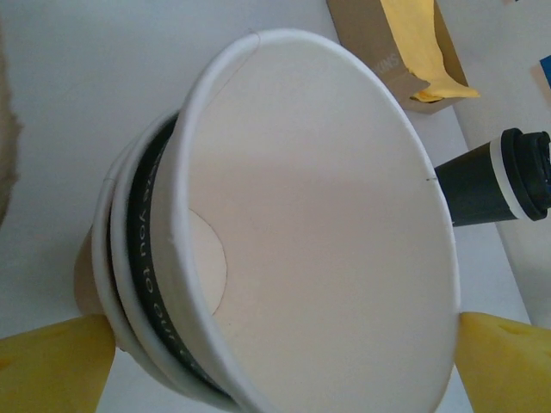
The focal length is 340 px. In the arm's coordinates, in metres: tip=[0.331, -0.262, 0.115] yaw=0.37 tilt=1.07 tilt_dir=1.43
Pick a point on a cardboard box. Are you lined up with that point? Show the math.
Cardboard box: pixel (364, 32)
Spot straight below the gripper: (145, 342)
Error right in the image ≈ 0.168 m
Error up in the image ≈ 0.305 m
Image right, in the arm's axes = (cos(yaw), sin(yaw)) = (cos(0.37), sin(0.37)) = (0.932, 0.362)
Image up, in the arm's axes = (-sin(yaw), cos(yaw)) = (-0.362, 0.932)
Move = error right × image right + error up × image up = 0.168 × (0.932, 0.362) + 0.305 × (-0.362, 0.932) = (0.046, 0.345) m
New position = tip + move = (0.331, -0.262) + (0.046, 0.345) = (0.377, 0.083) m
Distance to move = √(0.046² + 0.345²) = 0.348 m
Lined up (within 0.02 m)? 0.348 ≥ 0.02, so no
